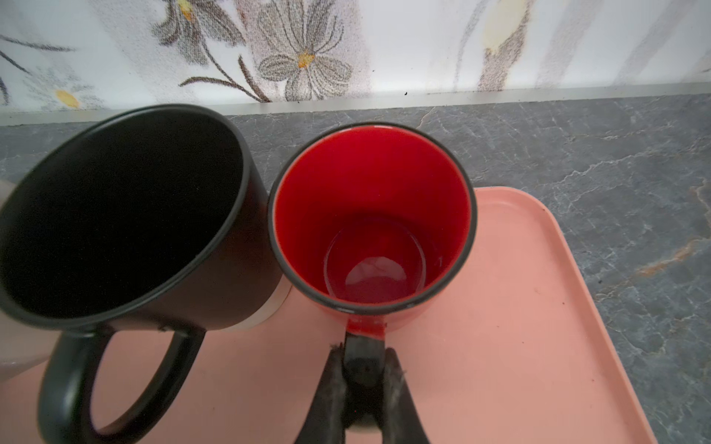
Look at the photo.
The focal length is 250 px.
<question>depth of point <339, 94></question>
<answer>301 mm.</answer>
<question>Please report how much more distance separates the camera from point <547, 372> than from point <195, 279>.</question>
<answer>66 mm.</answer>
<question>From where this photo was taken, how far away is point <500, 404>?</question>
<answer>143 mm.</answer>
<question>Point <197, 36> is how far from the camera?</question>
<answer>247 mm.</answer>
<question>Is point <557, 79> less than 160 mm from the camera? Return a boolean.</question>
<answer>False</answer>
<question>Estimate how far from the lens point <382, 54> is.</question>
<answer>268 mm.</answer>
